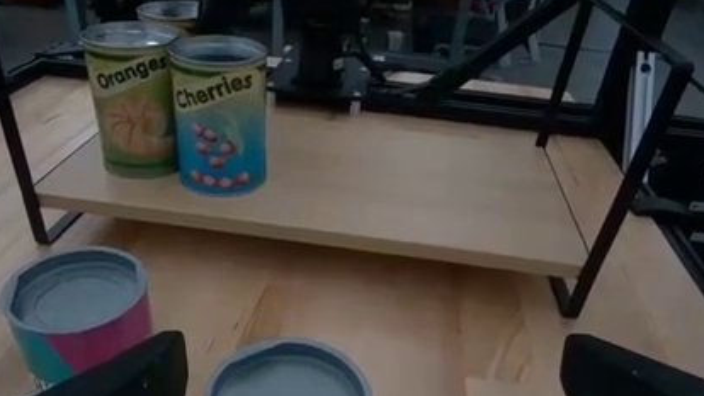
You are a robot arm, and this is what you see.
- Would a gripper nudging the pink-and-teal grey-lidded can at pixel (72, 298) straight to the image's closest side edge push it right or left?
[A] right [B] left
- B
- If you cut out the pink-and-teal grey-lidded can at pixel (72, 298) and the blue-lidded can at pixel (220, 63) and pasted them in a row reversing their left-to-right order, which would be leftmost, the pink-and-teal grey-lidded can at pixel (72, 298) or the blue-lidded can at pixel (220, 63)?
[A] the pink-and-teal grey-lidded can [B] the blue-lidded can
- B
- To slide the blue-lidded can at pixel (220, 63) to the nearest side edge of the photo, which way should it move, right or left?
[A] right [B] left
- B
